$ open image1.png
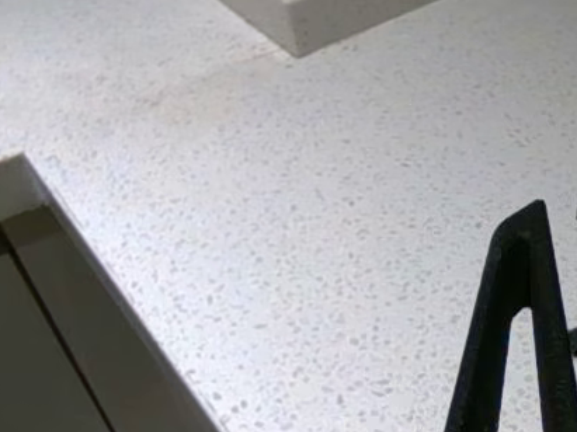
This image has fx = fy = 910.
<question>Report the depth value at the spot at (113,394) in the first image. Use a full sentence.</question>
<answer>The distance between the camera and the spot at (113,394) in the first image comes out to 74.4 centimeters.</answer>
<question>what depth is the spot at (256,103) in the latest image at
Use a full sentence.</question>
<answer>Looking through the camera, the spot at (256,103) in the latest image is about 58.9 centimeters away.</answer>
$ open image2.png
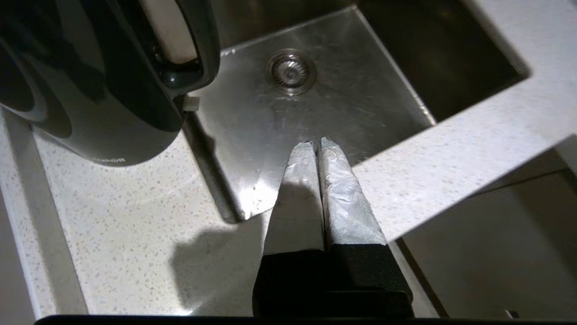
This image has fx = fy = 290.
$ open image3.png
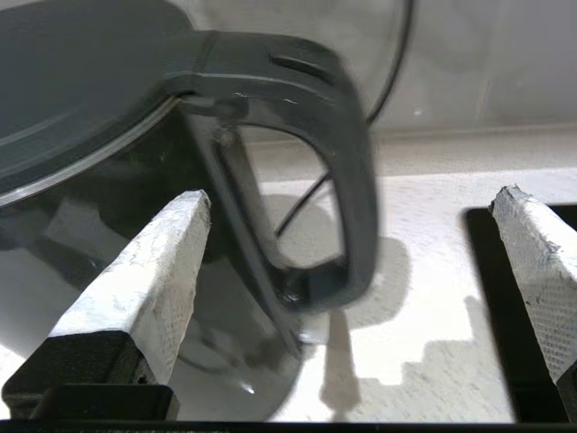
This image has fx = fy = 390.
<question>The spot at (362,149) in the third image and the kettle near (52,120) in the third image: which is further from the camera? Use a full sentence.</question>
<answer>Comparing the spot at (362,149) in the third image with the kettle near (52,120) in the third image, the object at greater depth is the spot at (362,149) in the third image.</answer>
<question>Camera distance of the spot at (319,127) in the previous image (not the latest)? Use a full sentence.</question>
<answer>From where the picture was taken, the spot at (319,127) in the previous image (not the latest) is about 63.7 centimeters away.</answer>
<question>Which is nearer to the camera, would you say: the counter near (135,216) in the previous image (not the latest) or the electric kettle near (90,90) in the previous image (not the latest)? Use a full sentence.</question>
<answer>When the counter near (135,216) in the previous image (not the latest) and the electric kettle near (90,90) in the previous image (not the latest) are compared by distance to the camera, the closer is the electric kettle.</answer>
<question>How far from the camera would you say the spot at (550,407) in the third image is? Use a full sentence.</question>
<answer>The depth at the spot at (550,407) in the third image is 25.0 centimeters.</answer>
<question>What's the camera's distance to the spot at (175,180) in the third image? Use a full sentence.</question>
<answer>Relative to the camera, the spot at (175,180) in the third image sits at a depth of 13.7 centimeters.</answer>
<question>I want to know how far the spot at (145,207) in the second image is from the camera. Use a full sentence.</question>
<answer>The range from the camera to the spot at (145,207) in the second image is 33.0 centimeters.</answer>
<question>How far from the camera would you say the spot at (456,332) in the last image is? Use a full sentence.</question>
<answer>The depth of the spot at (456,332) in the last image is 30.0 centimeters.</answer>
